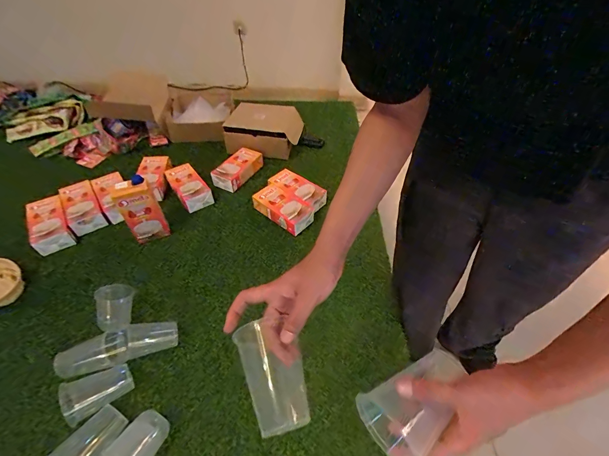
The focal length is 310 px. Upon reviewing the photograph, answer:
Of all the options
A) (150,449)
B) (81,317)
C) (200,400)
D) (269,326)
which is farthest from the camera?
(81,317)

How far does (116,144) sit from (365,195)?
1186 mm

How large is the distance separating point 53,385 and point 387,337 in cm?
77.2

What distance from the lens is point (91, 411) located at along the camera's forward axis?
23.83 inches

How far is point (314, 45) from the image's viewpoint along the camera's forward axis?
1.715 meters

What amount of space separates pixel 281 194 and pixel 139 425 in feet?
2.269

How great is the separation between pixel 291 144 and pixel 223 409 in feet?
3.132

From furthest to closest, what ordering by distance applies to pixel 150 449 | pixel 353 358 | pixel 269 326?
pixel 353 358 → pixel 150 449 → pixel 269 326

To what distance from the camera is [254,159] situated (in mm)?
1158

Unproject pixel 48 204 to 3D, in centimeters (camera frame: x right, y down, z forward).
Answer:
(-79.0, -7.4, 94.8)

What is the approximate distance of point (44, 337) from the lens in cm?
76.7

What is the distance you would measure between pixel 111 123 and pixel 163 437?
1.121 metres

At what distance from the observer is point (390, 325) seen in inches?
30.41

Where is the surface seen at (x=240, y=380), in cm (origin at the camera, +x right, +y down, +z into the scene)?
(-14.5, 34.8, 69.8)

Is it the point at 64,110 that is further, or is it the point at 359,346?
the point at 64,110

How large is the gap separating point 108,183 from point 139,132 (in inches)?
14.30

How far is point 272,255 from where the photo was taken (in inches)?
36.44

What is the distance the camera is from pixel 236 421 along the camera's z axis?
0.636m

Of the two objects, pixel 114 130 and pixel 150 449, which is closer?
pixel 150 449

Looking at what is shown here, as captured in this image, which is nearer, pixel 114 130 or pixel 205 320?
pixel 205 320

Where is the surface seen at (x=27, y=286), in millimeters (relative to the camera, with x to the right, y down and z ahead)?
(-727, 154, 806)

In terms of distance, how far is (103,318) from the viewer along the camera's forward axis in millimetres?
733

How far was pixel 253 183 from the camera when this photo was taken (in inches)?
45.59
